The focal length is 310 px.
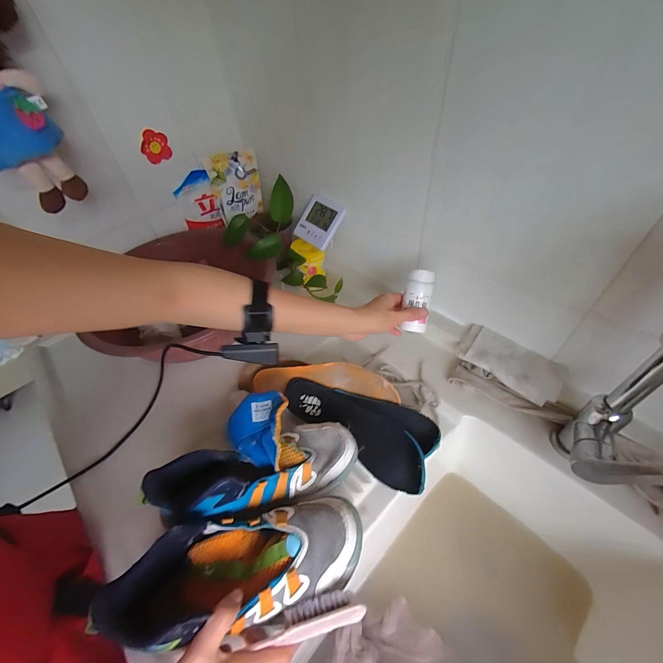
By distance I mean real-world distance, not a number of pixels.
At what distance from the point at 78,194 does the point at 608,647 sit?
1002 millimetres

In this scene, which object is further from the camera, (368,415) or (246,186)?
(246,186)

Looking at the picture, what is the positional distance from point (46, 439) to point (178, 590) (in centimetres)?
215.8

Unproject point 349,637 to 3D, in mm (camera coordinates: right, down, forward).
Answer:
(25, 420, 424)

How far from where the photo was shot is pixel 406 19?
0.26 metres

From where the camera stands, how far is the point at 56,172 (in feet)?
1.66

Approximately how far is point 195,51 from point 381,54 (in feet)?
1.26

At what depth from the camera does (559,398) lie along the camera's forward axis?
470mm

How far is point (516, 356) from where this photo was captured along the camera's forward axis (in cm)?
50.1

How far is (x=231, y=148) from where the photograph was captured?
2.158 ft

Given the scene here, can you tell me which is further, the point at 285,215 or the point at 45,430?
the point at 45,430

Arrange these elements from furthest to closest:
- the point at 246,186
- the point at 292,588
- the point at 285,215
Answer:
the point at 246,186 > the point at 285,215 > the point at 292,588

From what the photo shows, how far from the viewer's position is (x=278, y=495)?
0.36 meters

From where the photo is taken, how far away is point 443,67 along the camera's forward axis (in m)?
0.38

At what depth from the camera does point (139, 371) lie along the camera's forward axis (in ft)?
2.52

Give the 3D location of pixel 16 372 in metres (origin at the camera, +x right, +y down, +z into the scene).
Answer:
(-1.682, 0.216, 1.649)

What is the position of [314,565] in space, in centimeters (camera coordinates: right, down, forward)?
(-1.7, 23.2, 30.7)

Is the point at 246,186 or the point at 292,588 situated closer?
the point at 292,588

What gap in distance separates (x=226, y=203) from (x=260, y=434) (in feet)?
1.94

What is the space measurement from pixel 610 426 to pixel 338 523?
34.4cm

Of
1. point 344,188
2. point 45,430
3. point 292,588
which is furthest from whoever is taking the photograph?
point 45,430

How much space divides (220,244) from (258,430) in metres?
0.46

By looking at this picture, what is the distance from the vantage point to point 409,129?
51.2cm
